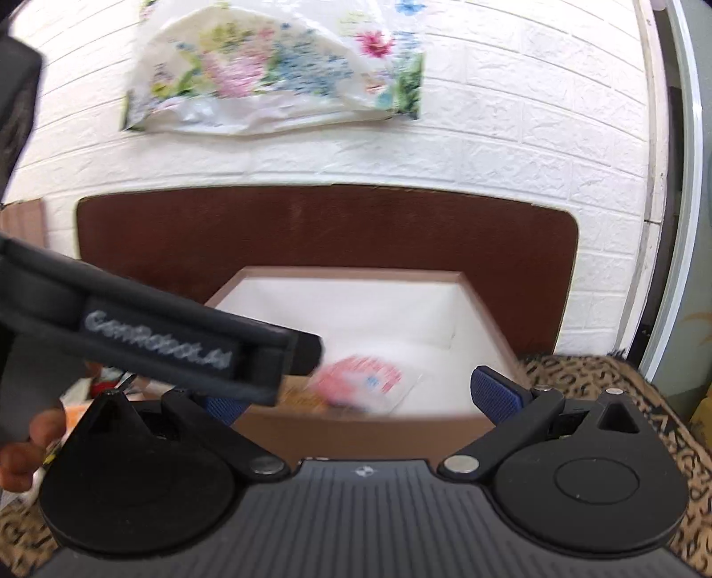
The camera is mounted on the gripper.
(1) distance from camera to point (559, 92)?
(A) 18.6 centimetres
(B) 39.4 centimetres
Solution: (B) 39.4 centimetres
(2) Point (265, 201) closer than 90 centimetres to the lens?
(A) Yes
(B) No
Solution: (A) Yes
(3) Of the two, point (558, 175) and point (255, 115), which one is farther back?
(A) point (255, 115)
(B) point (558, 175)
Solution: (B) point (558, 175)
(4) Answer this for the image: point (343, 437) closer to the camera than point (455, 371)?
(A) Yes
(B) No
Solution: (A) Yes
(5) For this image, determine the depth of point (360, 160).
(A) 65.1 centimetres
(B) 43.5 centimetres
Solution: (B) 43.5 centimetres
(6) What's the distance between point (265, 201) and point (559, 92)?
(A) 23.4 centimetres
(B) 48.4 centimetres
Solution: (B) 48.4 centimetres
